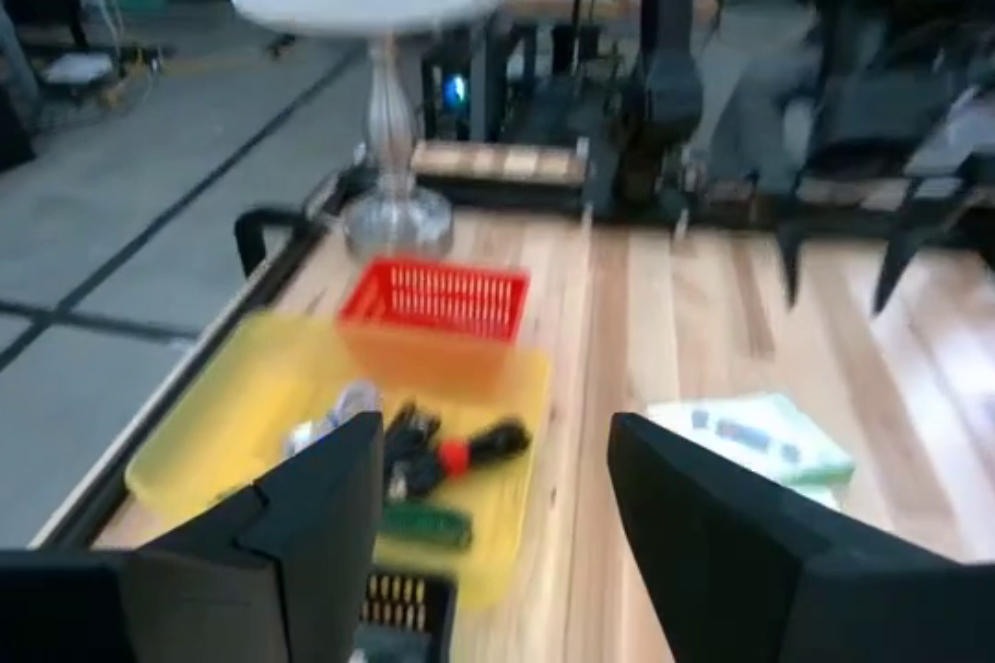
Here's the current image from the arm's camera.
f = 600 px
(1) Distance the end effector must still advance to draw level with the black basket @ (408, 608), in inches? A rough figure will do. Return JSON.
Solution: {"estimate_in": 7}
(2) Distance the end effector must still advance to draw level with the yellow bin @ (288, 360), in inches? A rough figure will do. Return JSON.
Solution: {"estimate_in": 15}
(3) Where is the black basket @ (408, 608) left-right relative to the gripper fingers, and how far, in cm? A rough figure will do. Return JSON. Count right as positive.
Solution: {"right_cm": -3}
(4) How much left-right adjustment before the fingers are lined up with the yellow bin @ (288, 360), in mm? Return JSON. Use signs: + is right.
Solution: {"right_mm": -149}
